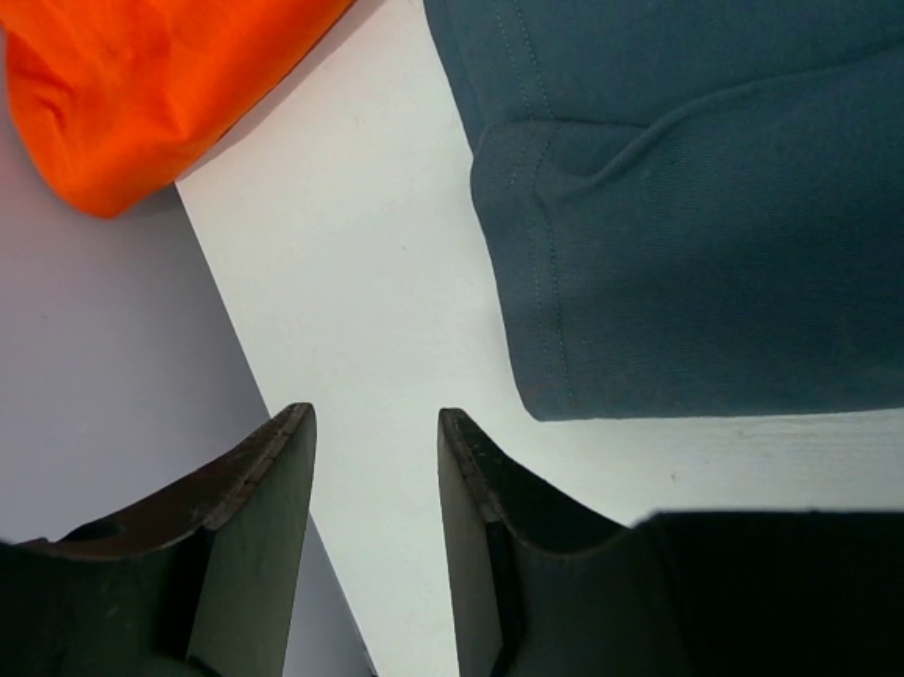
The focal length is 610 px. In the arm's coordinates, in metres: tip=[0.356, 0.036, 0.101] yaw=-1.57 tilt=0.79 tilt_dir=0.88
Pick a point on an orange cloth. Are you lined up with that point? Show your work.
Orange cloth: pixel (135, 60)
Spot straight below the gripper: (513, 332)
Gap right in the image ≈ -0.187 m
Gap up in the image ≈ 0.084 m
Image right, in the arm's axes = (cos(yaw), sin(yaw)) = (cos(-1.57), sin(-1.57)) = (0.001, -1.000)
Image up, in the arm's axes = (-sin(yaw), cos(yaw)) = (1.000, 0.001)
Move = gap right × image right + gap up × image up = -0.187 × (0.001, -1.000) + 0.084 × (1.000, 0.001) = (0.084, 0.187) m
New position = tip + move = (0.356, 0.036) + (0.084, 0.187) = (0.440, 0.223) m
Length of the move = √(0.084² + 0.187²) = 0.205 m
Lined up (within 0.02 m)? 0.205 ≥ 0.02, so no
